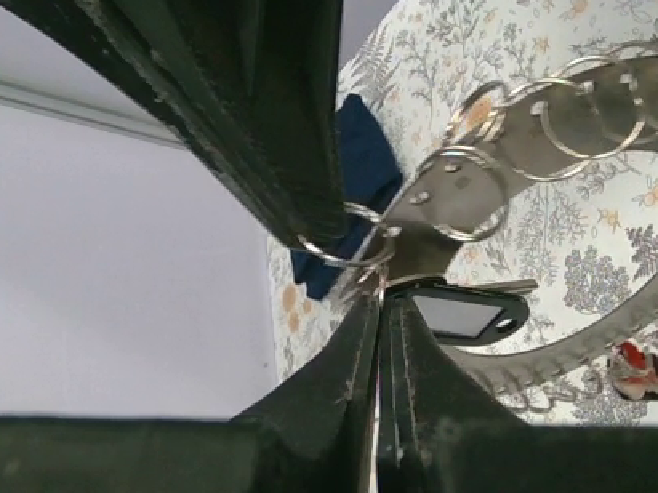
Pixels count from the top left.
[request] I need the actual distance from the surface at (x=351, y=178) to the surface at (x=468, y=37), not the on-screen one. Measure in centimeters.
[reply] 21.0
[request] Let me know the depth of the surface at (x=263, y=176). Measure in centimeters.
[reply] 13.6
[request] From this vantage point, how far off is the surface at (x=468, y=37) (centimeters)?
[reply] 64.2
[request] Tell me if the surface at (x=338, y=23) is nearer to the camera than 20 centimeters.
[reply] Yes
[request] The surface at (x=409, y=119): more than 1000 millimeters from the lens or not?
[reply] No
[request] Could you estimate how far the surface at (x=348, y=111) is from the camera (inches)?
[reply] 30.6
